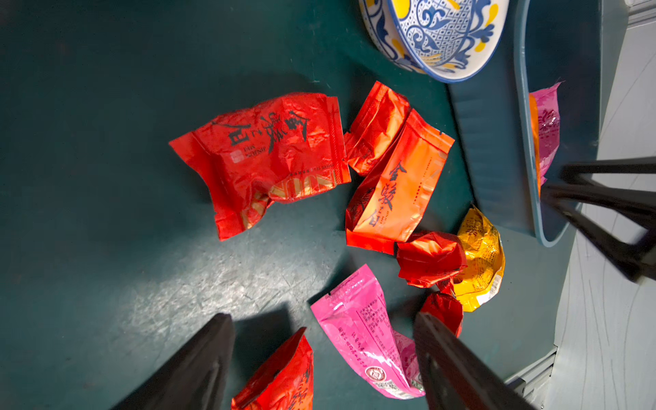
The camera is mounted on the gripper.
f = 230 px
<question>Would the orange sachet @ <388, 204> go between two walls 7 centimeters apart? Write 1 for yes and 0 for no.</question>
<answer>1</answer>
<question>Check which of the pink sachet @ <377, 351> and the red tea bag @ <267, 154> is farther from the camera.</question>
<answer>the pink sachet</answer>
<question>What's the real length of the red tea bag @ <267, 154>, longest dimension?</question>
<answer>8.3 centimeters</answer>
